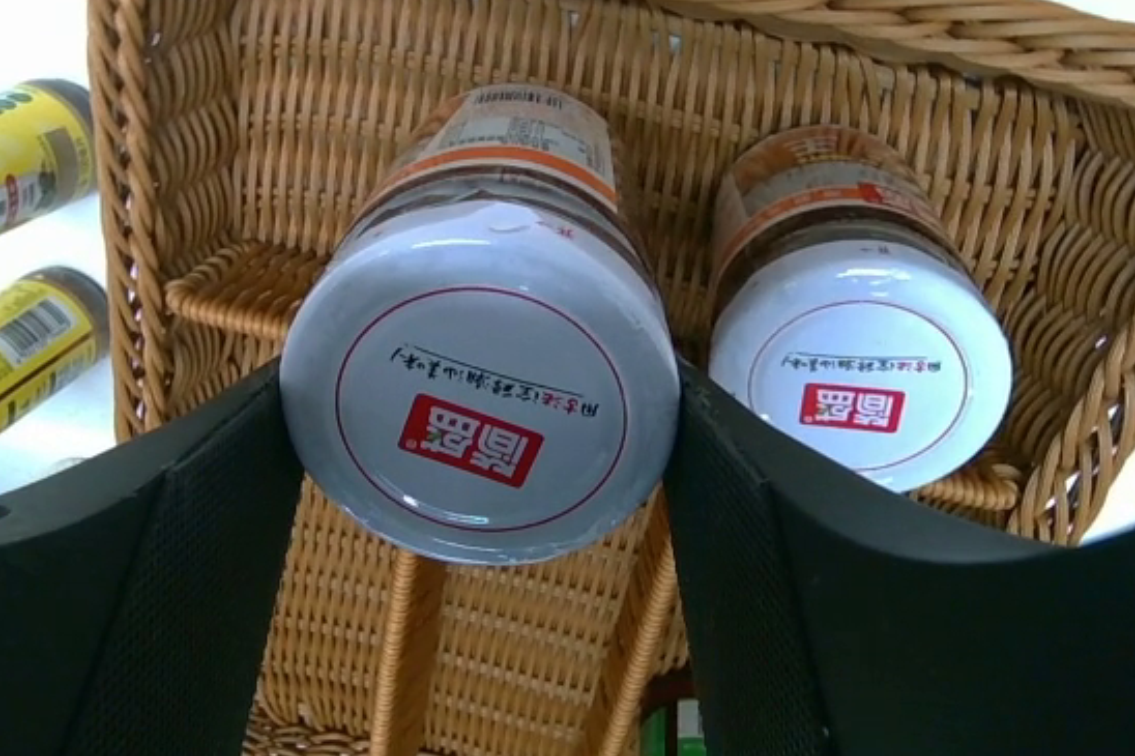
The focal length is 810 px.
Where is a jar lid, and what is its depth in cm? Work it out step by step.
Location: (858, 344)
Edges: (749, 281), (997, 423)
Span in the image = √((997 − 749)² + (423 − 281)²) = 286 px
Physical span ≈ 6.0 cm
Distance from the camera = focal length × physical span / span in the image = 810 × 6.0 / 286 = 17.0 cm
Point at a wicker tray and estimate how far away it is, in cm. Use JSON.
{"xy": [282, 19], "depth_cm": 26.0}
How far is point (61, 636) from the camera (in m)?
0.068
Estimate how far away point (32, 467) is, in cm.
37.6
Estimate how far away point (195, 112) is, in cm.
25.4
